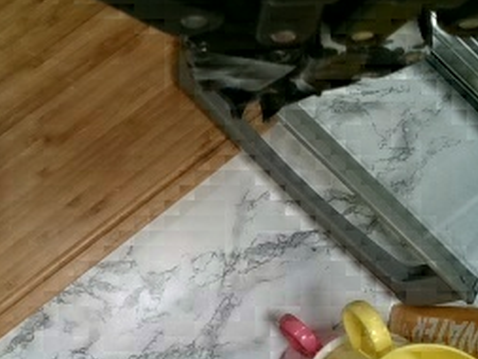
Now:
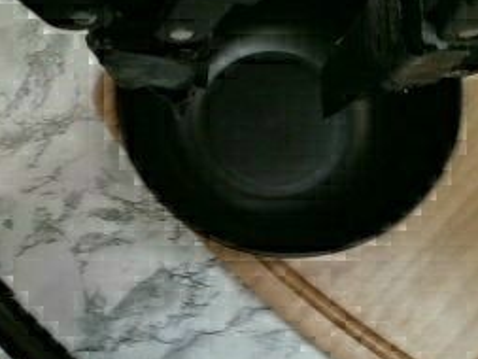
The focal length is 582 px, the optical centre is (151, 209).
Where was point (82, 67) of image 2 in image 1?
out of view
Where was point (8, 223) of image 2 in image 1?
out of view
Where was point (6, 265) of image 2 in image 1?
out of view
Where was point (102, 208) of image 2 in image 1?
out of view
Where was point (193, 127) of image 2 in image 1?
out of view
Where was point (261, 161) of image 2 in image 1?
out of view
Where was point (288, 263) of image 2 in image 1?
out of view
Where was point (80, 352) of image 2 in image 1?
out of view
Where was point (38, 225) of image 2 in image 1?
out of view
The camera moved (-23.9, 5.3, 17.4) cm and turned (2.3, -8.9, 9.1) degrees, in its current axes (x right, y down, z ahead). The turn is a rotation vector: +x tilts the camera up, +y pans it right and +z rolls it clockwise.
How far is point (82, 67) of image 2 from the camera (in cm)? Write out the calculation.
In image 1: out of view, so can't triangulate
Depth ~ 39.4 cm
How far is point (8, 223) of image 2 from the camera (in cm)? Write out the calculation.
In image 1: out of view, so can't triangulate
Depth ~ 38.5 cm
